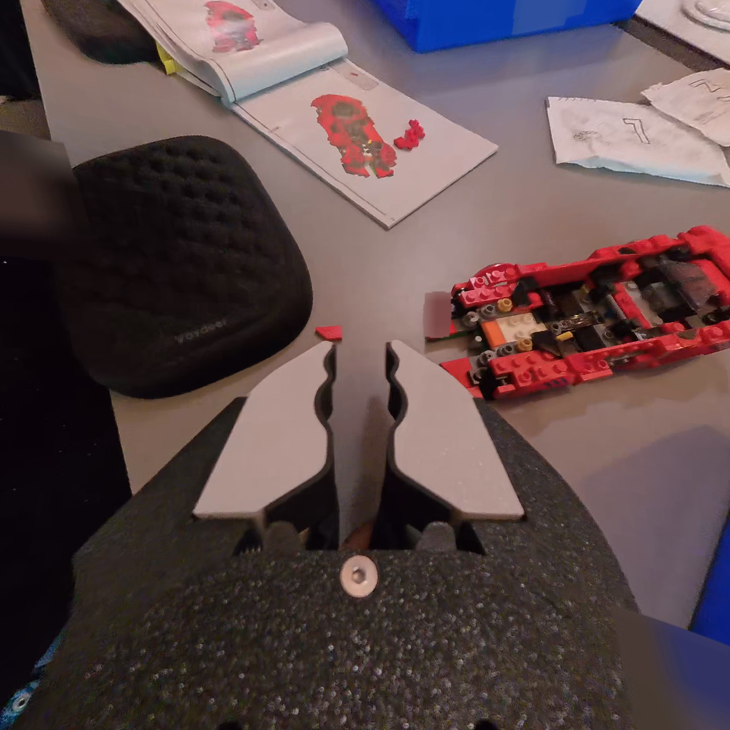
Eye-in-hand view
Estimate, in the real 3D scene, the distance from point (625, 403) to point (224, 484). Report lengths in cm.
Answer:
19.2 cm
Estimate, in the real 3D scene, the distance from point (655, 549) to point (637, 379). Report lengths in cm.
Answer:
8.3 cm
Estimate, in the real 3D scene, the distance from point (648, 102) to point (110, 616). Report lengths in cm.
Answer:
46.7 cm
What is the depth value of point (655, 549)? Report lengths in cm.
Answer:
13.3 cm
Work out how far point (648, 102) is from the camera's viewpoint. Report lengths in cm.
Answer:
27.8 cm
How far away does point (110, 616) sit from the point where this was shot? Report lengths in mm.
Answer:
49 mm
